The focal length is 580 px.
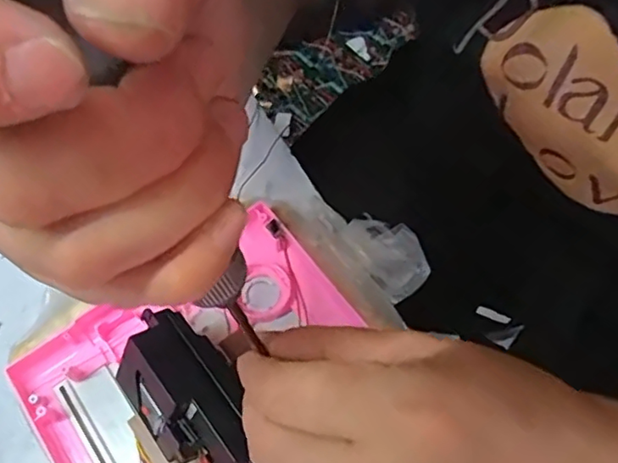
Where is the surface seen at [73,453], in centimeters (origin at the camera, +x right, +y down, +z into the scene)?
(-11.7, 11.0, 26.1)

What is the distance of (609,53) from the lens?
229mm

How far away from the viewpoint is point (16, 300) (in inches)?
13.03

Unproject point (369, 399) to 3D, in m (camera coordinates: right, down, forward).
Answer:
(0.016, 0.048, 0.162)

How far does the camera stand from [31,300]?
1.081ft

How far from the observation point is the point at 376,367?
0.556ft

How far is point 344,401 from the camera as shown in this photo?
0.537 ft

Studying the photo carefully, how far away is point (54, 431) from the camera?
0.863 ft

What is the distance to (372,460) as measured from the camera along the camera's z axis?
0.527 feet

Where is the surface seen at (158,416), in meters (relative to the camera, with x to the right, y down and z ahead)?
(-0.067, 0.082, 0.241)

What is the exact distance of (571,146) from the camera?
261 millimetres

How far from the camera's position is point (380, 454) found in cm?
16.0
